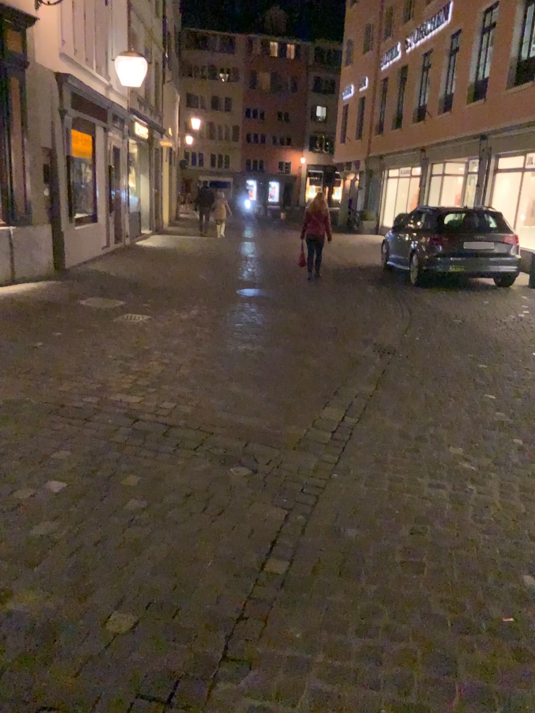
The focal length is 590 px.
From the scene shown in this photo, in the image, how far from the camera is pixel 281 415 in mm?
3928

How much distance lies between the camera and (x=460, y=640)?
1.93 m

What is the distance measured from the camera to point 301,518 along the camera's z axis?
2691 millimetres

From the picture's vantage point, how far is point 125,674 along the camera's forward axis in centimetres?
175

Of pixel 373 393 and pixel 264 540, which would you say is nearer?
pixel 264 540

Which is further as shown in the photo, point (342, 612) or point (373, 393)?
point (373, 393)

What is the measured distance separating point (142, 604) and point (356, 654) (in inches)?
29.2

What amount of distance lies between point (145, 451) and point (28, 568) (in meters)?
1.10

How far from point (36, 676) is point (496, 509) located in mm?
2034

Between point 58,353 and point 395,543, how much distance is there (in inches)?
134

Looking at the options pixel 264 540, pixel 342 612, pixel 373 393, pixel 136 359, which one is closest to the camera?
pixel 342 612

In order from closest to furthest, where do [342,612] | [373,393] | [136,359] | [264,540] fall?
1. [342,612]
2. [264,540]
3. [373,393]
4. [136,359]

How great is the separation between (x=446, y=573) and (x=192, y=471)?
1349 millimetres

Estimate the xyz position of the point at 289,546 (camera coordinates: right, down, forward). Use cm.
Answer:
(10, 82, 246)

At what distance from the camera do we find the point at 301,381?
15.2 ft

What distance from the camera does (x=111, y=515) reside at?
8.44 feet

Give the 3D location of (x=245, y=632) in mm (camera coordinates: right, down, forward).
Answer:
(-70, 940, 1964)

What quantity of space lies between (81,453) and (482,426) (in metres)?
2.51

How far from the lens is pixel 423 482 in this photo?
3.05m

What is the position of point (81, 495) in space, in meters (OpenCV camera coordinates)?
(-0.85, 0.67, 2.70)

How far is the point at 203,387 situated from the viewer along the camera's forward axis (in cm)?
434

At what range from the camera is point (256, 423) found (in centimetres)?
375
